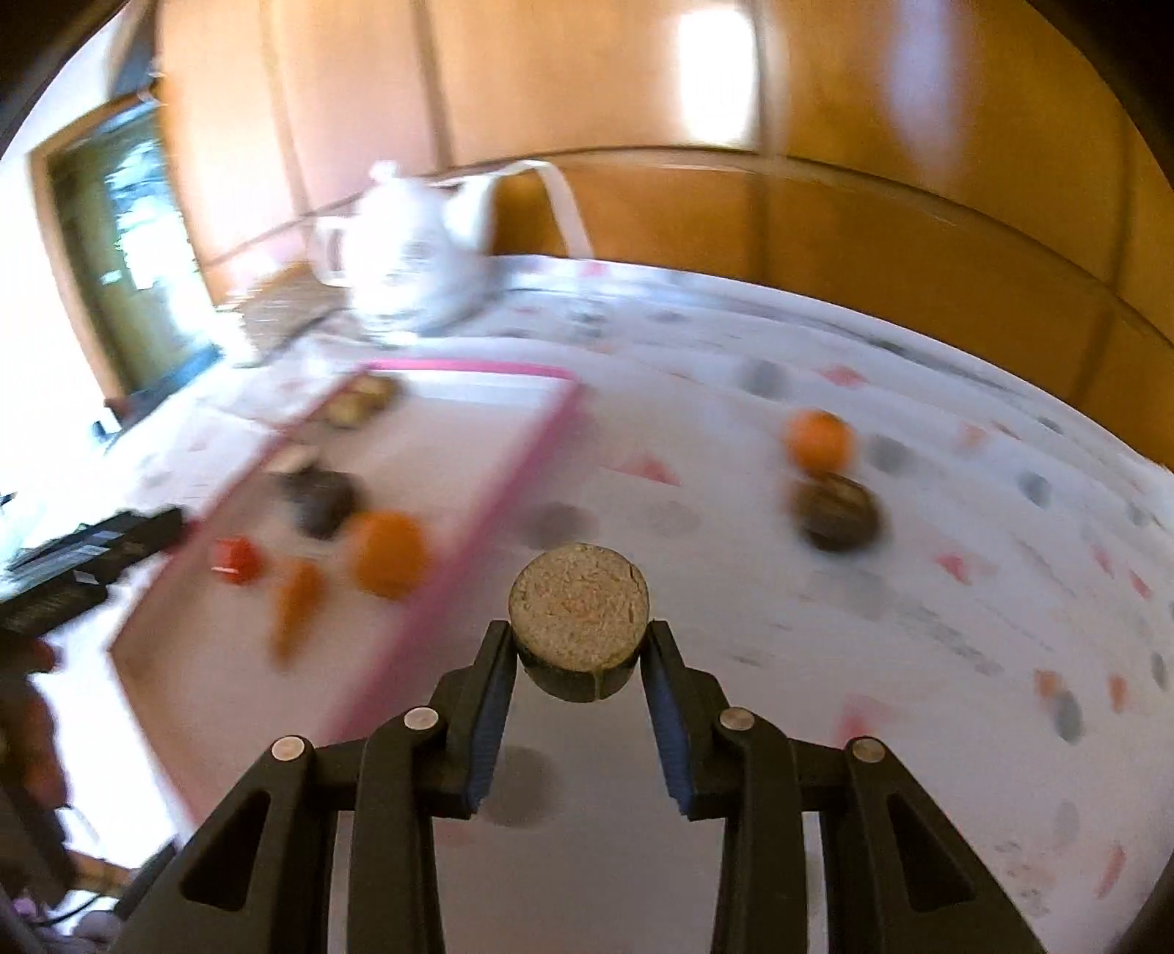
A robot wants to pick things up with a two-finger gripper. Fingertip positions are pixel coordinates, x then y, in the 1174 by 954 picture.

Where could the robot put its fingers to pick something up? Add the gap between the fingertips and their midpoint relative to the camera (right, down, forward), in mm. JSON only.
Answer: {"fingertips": [[287, 542], [376, 483]], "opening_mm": 63, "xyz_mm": [-138, 1, 227]}

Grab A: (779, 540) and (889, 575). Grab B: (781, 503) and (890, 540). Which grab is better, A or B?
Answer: B

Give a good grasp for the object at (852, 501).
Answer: [[780, 495], [889, 558]]

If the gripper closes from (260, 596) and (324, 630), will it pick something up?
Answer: Yes

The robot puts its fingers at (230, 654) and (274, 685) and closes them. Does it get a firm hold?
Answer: No

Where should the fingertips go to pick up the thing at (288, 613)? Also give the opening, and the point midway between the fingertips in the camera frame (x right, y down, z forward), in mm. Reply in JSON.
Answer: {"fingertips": [[271, 596], [318, 620]], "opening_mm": 38, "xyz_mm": [-138, 47, 186]}

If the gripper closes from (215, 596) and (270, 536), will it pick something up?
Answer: Yes

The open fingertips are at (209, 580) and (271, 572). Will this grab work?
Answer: Yes

